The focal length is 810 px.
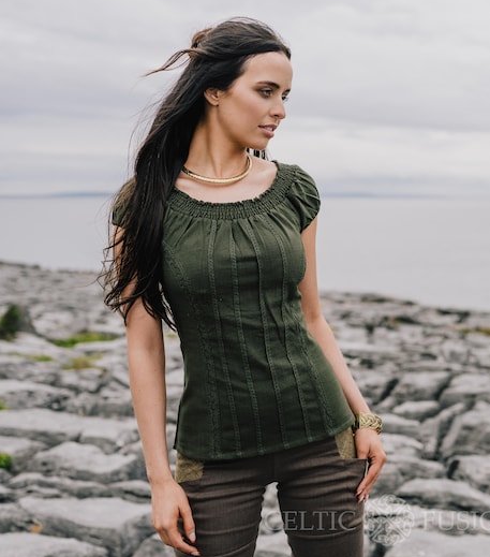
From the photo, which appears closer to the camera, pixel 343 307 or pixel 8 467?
pixel 8 467

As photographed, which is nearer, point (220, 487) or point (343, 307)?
point (220, 487)

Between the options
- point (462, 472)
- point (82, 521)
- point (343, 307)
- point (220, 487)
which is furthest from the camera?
point (343, 307)

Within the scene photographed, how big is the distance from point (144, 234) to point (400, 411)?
578 centimetres

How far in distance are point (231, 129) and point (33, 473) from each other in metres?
4.18

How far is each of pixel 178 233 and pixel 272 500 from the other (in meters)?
3.59

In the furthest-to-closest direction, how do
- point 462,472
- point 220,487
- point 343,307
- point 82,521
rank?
point 343,307, point 462,472, point 82,521, point 220,487

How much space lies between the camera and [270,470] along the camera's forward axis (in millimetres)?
2785

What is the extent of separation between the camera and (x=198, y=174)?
2961 mm

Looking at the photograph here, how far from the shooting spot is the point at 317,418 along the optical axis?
2799 mm

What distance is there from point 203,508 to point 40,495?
3446 millimetres

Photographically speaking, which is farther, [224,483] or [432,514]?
[432,514]

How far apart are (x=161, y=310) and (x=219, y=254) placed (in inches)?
13.1

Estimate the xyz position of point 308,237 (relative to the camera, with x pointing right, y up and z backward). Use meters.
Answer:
(0.23, 0.15, -3.01)

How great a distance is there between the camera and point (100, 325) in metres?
13.0

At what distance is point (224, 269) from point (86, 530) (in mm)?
3120

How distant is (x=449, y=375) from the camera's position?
9.31 meters

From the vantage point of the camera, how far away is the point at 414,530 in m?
5.04

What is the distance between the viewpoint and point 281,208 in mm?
2922

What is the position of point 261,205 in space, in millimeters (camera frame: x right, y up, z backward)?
(57, 260, -2892)

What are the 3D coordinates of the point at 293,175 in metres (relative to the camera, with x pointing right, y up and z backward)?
(0.18, 0.39, -3.05)

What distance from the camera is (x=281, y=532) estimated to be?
17.1ft

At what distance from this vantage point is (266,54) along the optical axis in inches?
112
